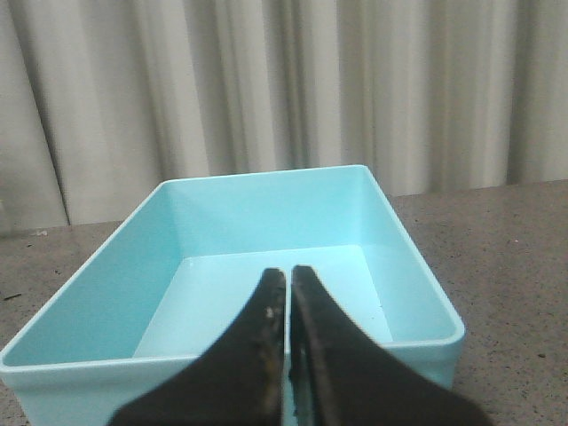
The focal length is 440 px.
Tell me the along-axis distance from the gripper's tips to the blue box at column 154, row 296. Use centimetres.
about 27.5 centimetres
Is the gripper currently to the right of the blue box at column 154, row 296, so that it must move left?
yes
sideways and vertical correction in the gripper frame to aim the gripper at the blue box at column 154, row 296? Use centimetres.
left 12.4 centimetres, down 17.4 centimetres
